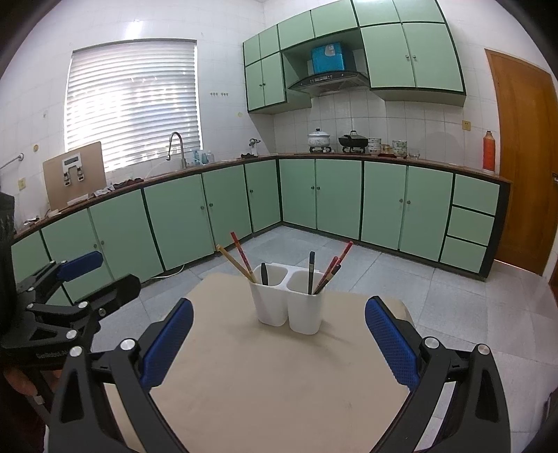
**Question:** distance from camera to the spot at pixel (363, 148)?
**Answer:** about 5.8 feet

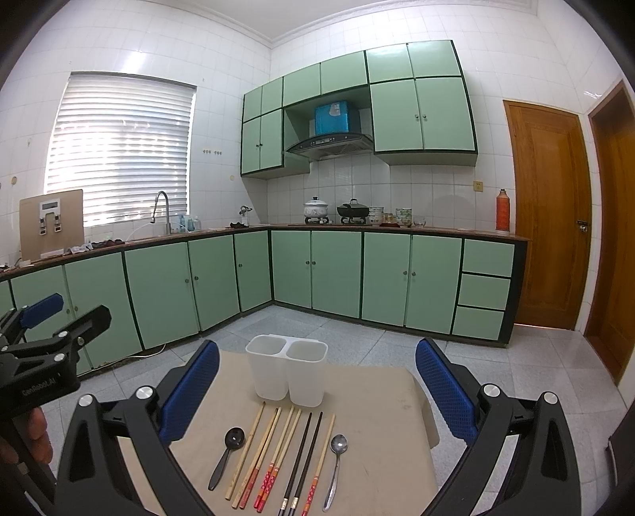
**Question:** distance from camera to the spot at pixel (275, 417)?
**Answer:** about 1.3 feet

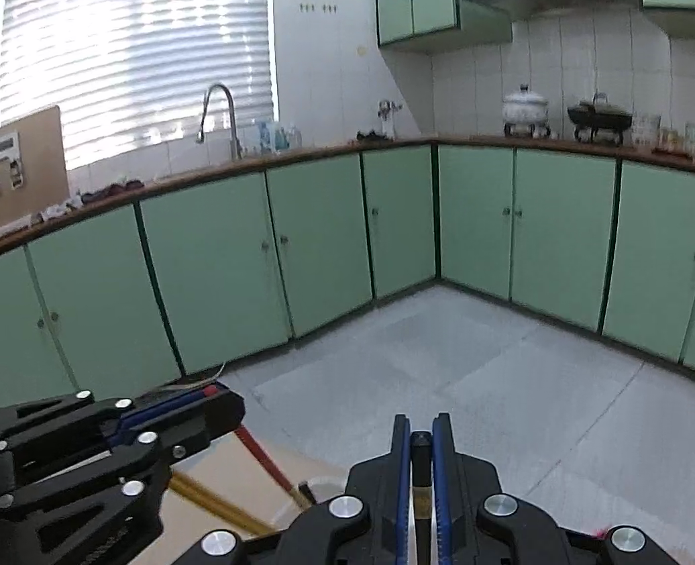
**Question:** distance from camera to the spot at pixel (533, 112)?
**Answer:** about 5.4 feet

